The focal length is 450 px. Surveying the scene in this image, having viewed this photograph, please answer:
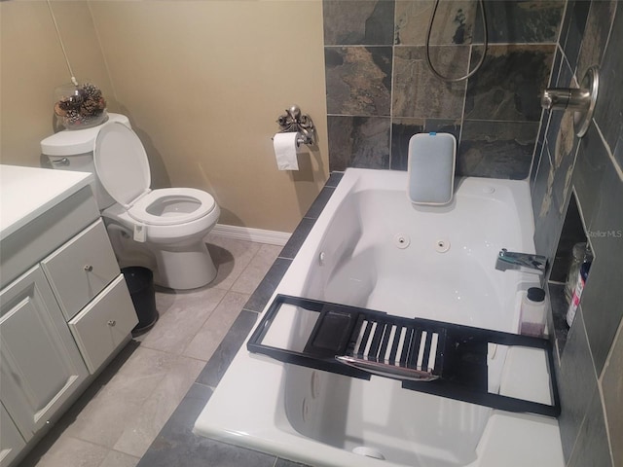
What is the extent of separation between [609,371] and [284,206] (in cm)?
192

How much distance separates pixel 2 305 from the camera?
1.30m

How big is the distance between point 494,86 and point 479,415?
3.95ft

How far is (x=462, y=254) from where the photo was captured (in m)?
1.91

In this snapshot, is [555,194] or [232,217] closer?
[555,194]

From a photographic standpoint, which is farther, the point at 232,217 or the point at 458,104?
the point at 232,217

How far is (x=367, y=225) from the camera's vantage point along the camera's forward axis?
80.4 inches

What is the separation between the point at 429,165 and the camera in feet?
6.11

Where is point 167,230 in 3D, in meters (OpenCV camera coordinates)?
(-0.64, -0.02, 2.00)

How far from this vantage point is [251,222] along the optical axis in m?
2.56

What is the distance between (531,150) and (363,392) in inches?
46.4

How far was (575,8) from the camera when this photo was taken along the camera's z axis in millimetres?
1366

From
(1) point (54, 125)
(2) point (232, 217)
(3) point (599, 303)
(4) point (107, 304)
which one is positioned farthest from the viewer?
(2) point (232, 217)

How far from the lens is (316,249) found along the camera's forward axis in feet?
5.07

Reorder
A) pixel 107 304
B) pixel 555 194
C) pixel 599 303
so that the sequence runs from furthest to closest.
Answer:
pixel 107 304
pixel 555 194
pixel 599 303

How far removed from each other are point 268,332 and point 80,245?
800 millimetres

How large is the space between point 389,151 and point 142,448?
5.04 ft

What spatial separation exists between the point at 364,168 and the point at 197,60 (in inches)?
37.3

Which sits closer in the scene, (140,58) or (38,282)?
(38,282)

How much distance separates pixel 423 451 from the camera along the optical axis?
1287mm

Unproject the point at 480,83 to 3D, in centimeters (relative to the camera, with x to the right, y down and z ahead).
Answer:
(66, -59, 174)

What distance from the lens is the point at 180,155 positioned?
95.8 inches

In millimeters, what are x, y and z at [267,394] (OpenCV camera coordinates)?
(-104, 379, 1051)
